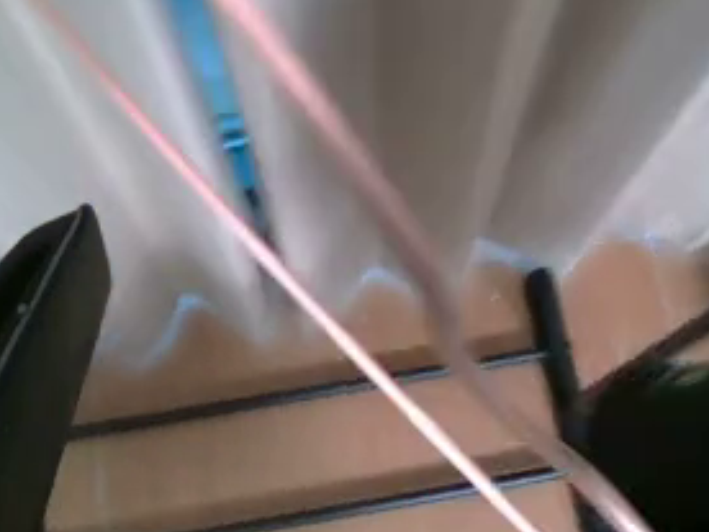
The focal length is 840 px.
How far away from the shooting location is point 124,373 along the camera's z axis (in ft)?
4.020

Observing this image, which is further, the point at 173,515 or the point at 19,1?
the point at 173,515

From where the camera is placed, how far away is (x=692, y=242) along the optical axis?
1.225 meters

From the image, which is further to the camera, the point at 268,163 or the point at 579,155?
the point at 579,155

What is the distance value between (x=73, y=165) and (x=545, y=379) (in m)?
0.729

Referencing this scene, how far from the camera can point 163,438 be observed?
119.1cm

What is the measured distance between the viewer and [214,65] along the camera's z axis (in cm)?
58.6

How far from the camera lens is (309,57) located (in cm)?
61.5

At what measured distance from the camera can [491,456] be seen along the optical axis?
3.848ft

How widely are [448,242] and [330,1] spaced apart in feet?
1.531

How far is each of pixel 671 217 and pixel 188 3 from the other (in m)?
0.858

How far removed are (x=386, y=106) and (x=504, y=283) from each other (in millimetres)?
558

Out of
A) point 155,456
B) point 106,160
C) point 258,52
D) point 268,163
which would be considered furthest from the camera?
point 155,456

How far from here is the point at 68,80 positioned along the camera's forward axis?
67.6 cm

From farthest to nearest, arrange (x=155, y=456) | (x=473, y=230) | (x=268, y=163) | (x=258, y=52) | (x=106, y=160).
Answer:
(x=155, y=456) > (x=473, y=230) > (x=106, y=160) > (x=268, y=163) > (x=258, y=52)

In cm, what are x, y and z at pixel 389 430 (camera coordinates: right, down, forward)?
(4.9, 23.0, 118.9)

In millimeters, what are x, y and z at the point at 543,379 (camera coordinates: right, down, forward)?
(270, 161, 1208)

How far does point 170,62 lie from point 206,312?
2.364 ft

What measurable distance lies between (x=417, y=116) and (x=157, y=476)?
2.244ft

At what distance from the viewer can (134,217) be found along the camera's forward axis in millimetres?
935

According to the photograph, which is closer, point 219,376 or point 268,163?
point 268,163

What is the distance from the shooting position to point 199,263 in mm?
1007

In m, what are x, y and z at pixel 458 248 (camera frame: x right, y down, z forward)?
(0.126, -0.023, 1.022)
